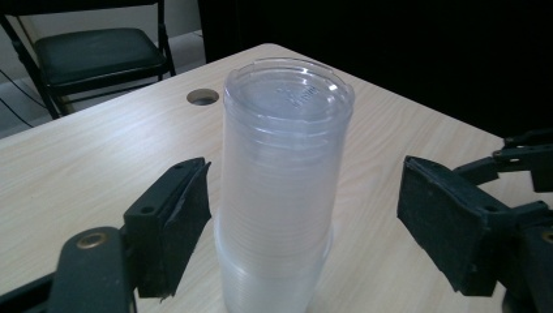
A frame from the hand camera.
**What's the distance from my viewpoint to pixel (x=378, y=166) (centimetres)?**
35.7 centimetres

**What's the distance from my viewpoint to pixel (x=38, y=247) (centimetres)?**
24.6 centimetres

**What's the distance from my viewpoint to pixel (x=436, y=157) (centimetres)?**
37.9 centimetres

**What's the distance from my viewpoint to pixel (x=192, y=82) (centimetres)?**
46.8 centimetres

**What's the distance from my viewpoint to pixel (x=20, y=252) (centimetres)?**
24.2 centimetres

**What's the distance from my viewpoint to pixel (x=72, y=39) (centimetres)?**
105.0 centimetres

